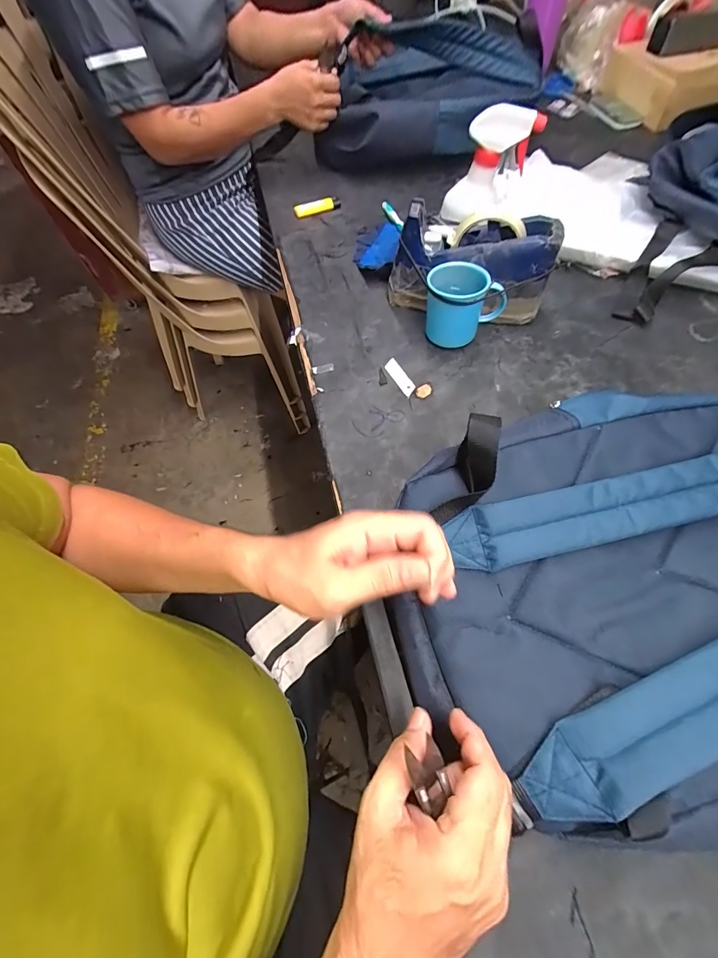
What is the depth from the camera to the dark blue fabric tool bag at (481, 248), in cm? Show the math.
Edge pixels: (397, 248), (550, 274)
Physical span across the line of sight ≈ 20.8 cm
Span in the image = √((550 - 397)² + (274 - 248)²) = 155 px
Focal length ≈ 390 px
Depth = focal length × physical span / span in the image = 390 × 20.8 / 155 = 52.3 cm
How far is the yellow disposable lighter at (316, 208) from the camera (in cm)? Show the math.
Edge pixels: (293, 213), (339, 201)
Physical span across the line of sight ≈ 8.2 cm
Span in the image = √((339 - 293)² + (213 - 201)²) = 48 px
Depth = focal length × physical span / span in the image = 390 × 8.2 / 48 = 66.6 cm
